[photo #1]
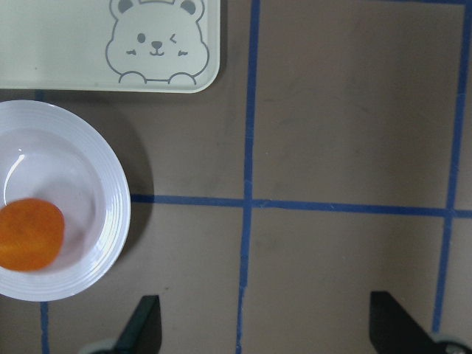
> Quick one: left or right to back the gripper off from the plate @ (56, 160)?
right
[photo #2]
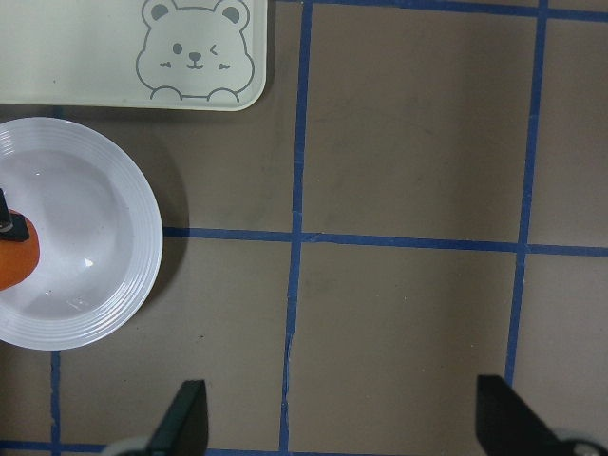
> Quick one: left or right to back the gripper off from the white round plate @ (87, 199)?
right
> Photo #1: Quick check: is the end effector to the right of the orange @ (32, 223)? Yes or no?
yes
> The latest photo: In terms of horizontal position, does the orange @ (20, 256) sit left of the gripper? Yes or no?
yes
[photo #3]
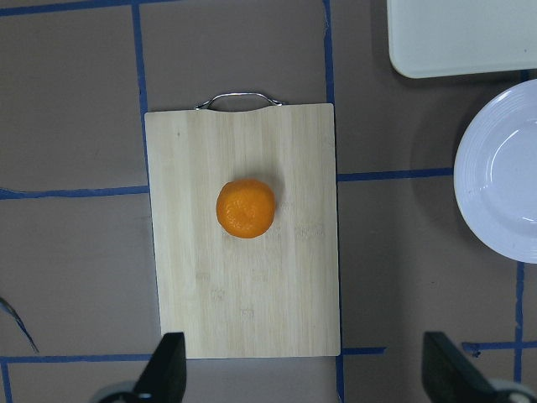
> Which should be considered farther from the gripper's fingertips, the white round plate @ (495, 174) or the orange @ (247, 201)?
white round plate
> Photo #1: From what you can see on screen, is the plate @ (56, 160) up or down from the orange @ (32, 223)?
up
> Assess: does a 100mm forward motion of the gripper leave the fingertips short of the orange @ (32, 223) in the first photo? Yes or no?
yes
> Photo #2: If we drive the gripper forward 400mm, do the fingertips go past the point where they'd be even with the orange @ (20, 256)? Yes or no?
yes
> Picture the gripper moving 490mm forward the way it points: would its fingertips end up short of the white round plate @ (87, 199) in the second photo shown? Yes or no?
no
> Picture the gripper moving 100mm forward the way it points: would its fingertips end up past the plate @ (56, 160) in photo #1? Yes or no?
no
